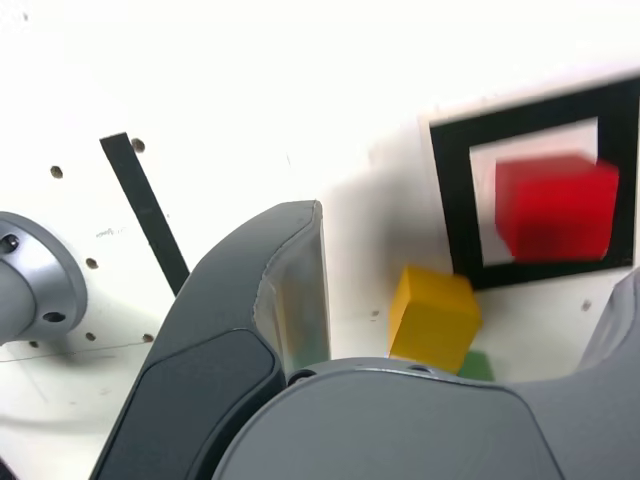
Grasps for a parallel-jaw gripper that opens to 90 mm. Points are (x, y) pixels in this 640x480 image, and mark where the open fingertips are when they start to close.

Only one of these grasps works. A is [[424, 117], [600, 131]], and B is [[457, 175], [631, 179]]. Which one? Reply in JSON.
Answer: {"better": "B", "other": "slips"}

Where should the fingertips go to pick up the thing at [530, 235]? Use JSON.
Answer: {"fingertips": [[528, 272], [566, 111]]}

